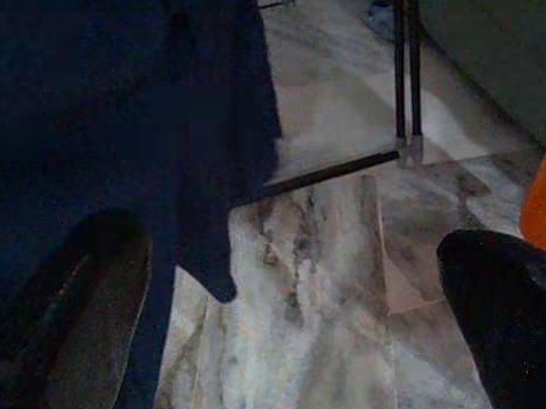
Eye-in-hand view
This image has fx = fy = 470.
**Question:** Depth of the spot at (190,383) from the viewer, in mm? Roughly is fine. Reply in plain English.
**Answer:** The camera sees the spot at (190,383) at a depth of 721 millimetres.

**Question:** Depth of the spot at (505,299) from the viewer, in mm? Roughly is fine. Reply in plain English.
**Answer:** The camera sees the spot at (505,299) at a depth of 78 millimetres.

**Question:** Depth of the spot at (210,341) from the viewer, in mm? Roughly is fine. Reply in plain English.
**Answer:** The camera sees the spot at (210,341) at a depth of 763 millimetres.

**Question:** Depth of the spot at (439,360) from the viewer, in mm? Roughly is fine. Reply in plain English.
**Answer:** The camera sees the spot at (439,360) at a depth of 733 millimetres.

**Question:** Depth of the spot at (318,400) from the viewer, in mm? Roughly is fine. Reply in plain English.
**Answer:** The camera sees the spot at (318,400) at a depth of 699 millimetres.

